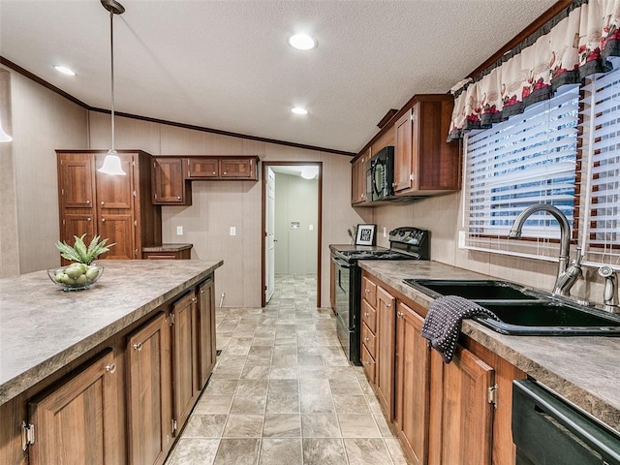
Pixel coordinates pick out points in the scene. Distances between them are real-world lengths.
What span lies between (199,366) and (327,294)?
272 cm

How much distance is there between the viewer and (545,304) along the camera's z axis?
123 centimetres

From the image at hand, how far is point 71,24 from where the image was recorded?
2201 millimetres

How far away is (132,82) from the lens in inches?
120

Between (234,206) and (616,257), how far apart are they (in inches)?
160

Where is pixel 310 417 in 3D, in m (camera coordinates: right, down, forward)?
(0.00, 1.24, 2.04)

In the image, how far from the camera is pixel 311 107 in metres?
2.96

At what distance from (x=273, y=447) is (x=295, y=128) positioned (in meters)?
3.20

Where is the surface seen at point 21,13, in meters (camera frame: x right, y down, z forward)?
(-2.03, -1.55, 2.14)

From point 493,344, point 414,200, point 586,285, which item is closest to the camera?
point 493,344

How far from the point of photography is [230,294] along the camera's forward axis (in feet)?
14.9

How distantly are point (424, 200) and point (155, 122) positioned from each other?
3786mm

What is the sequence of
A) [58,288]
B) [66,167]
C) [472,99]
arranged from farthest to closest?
[66,167], [472,99], [58,288]

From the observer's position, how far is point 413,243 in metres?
2.77

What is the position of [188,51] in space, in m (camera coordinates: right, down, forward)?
(-0.90, -1.34, 2.25)

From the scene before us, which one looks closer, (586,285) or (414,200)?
(586,285)

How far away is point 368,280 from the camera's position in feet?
7.95

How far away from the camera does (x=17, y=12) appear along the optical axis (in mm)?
2127

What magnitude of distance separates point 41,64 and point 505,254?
4.31 m

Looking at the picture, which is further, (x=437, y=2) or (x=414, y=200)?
(x=414, y=200)

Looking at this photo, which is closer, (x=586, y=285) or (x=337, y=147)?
(x=586, y=285)

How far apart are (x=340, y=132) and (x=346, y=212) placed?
4.51 ft

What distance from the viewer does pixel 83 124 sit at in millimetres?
4148
